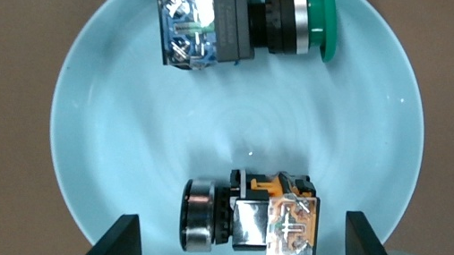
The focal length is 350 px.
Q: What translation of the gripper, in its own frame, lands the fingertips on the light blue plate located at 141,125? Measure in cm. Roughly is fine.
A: left by 6, up by 4 and forward by 3
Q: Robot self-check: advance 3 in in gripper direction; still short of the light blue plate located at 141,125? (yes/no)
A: No
